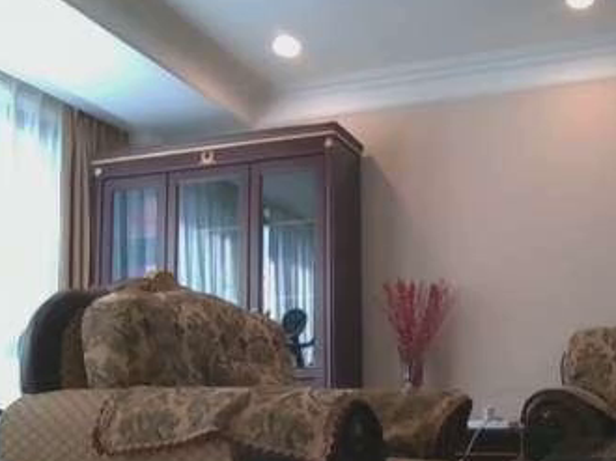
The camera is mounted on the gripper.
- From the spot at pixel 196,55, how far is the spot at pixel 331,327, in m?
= 1.533
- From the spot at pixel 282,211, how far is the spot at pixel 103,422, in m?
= 2.224
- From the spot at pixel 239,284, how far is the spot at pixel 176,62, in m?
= 1.114
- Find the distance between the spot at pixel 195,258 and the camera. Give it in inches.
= 154.5
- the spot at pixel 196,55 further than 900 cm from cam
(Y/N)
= N.
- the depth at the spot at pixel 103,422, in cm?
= 163.6
